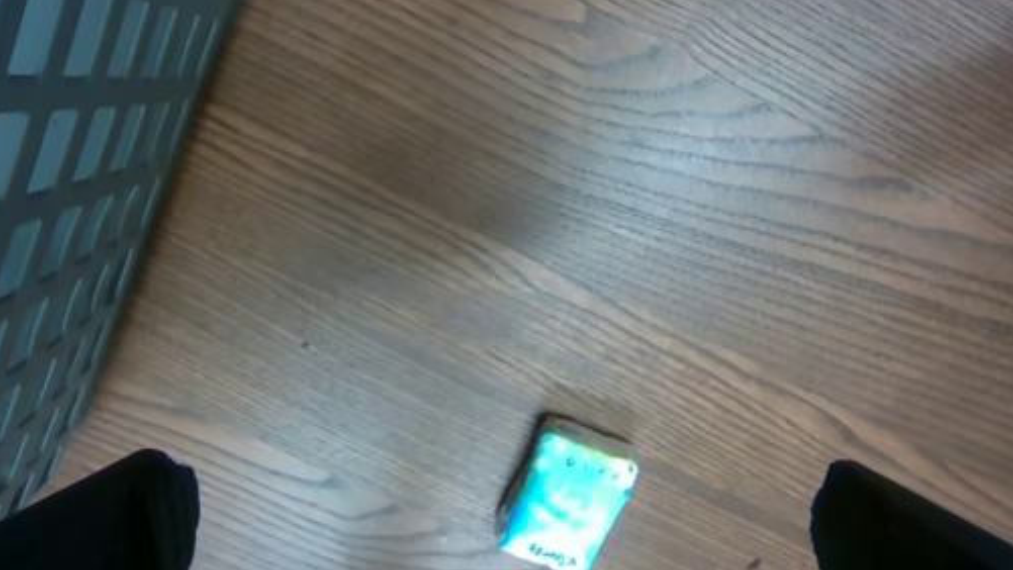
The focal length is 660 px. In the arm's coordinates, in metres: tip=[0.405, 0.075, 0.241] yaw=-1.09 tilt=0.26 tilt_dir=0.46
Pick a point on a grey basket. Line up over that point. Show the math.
Grey basket: at (43, 3)
Where the gripper would land: (495, 229)
Gap right in the image ≈ -0.111 m
Gap up in the image ≈ 0.081 m
Image right, in the arm's axes = (cos(yaw), sin(yaw)) = (cos(-1.09), sin(-1.09)) = (0.462, -0.887)
Image up, in the arm's axes = (-sin(yaw), cos(yaw)) = (0.887, 0.462)
Move = gap right · image right + gap up · image up = -0.111 · (0.462, -0.887) + 0.081 · (0.887, 0.462) = (0.021, 0.136) m
New position = tip + move = (0.405, 0.075) + (0.021, 0.136) = (0.426, 0.211) m
Length of the move = √(0.021² + 0.136²) = 0.138 m
Lined up before the move (within 0.02 m)? 0.138 ≥ 0.02, so no
